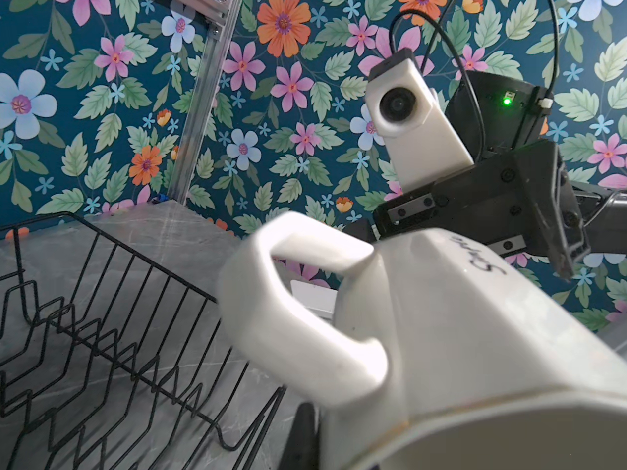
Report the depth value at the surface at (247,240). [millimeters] 72 mm
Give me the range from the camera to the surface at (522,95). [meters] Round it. 0.26 m
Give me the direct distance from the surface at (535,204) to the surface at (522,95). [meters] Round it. 0.15 m
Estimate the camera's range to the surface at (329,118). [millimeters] 709 mm
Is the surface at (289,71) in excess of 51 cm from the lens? yep
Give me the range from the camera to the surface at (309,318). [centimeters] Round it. 6 cm
